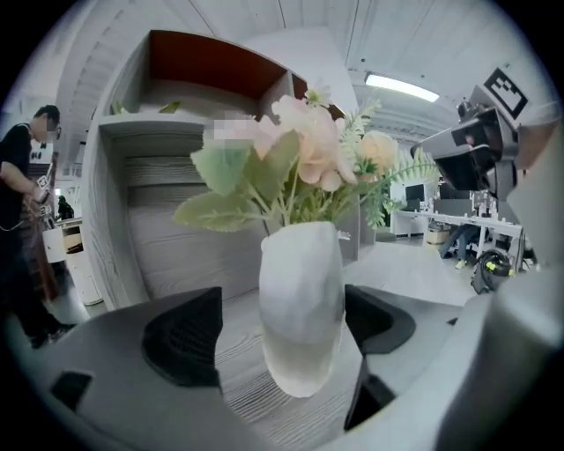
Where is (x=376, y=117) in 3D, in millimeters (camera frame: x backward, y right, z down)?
(-1999, 1941, -2245)

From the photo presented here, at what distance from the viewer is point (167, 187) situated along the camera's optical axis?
0.204 meters

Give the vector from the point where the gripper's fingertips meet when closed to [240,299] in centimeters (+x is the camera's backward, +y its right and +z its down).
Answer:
(-19.0, -11.9, 13.8)

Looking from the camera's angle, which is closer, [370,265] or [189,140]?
[189,140]

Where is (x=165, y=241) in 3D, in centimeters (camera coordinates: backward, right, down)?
(-21.1, -23.6, 3.5)

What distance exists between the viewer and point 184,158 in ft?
0.697

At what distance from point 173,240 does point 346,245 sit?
0.545m

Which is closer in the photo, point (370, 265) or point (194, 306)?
point (194, 306)

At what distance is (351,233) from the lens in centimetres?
47.7

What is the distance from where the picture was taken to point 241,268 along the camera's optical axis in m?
0.325

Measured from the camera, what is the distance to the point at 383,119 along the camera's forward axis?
201.4 cm

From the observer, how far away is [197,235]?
0.836 ft

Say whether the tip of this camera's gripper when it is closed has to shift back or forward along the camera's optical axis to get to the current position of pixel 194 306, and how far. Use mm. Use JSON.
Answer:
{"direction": "back", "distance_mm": 45}

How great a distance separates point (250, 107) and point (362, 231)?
2.401 ft

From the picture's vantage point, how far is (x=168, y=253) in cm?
21.5

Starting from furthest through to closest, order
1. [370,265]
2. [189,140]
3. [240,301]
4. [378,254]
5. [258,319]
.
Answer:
[378,254] > [370,265] > [240,301] > [258,319] > [189,140]

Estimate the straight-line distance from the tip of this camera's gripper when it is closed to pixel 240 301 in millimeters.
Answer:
257

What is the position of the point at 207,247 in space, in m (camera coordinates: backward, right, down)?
(-0.270, -0.171, 0.053)

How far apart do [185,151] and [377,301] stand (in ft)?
1.068

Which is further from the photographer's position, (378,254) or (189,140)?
(378,254)

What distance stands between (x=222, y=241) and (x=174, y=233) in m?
0.105

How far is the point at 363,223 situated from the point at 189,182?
29.73 inches

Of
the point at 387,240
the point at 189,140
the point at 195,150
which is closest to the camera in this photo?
the point at 189,140

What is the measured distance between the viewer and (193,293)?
0.076 metres

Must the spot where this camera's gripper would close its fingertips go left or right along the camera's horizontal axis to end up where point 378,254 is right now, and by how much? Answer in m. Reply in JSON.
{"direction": "right", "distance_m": 0.414}

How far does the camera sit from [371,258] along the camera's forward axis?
0.482 m

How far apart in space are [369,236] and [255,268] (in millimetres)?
615
